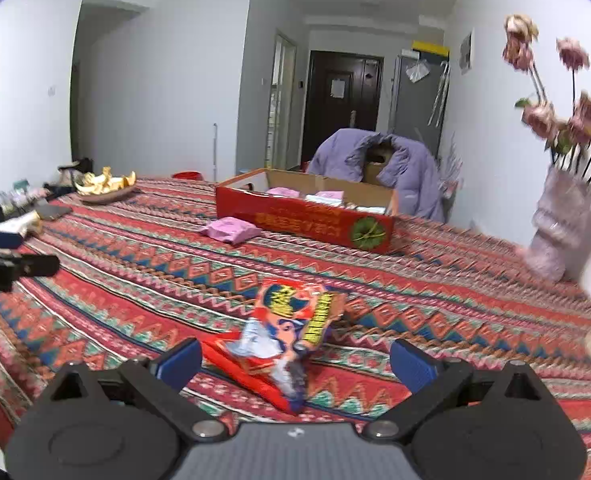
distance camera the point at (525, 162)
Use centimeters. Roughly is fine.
85 cm
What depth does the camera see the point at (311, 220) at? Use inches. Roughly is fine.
20 in
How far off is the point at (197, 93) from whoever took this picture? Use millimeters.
2786 mm
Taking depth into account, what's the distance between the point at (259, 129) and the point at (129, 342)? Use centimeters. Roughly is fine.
344 cm
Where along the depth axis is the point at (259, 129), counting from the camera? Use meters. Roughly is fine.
3.37 m
